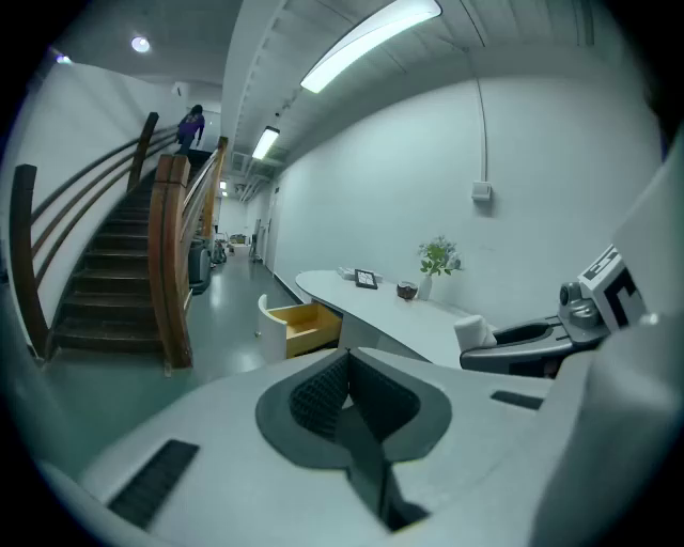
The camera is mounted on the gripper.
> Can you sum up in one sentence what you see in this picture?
A fisheye view of a white-walled interior shows a gripper in front of a long curved desk, with a corridor stretching away and a person on a staircase at the left.
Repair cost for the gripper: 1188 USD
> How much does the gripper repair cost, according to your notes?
1188 USD
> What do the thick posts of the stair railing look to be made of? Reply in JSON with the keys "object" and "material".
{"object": "stair railing posts", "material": "wood"}
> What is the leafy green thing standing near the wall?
A plant in a vase
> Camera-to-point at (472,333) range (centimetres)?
About 12.9 centimetres
